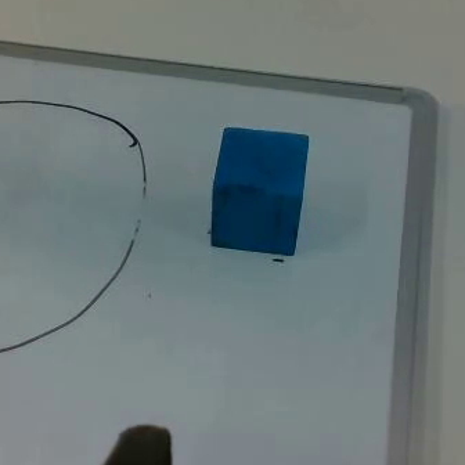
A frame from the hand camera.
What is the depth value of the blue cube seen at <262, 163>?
458 millimeters
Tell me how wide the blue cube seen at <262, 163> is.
48 millimeters
